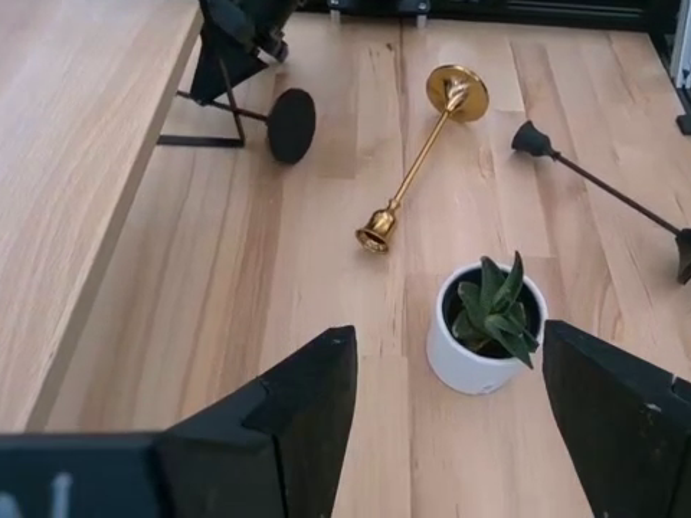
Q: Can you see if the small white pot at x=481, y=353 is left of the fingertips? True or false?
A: false
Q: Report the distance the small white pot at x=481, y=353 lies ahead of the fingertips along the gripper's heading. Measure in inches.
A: 6.8 inches
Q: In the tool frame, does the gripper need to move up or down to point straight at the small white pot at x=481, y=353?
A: down
